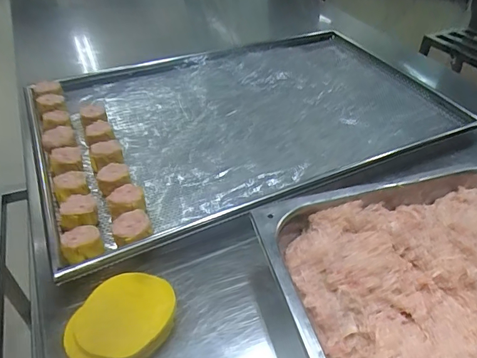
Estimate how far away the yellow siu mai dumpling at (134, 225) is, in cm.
41.6
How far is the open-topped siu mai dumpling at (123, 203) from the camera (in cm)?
45.2
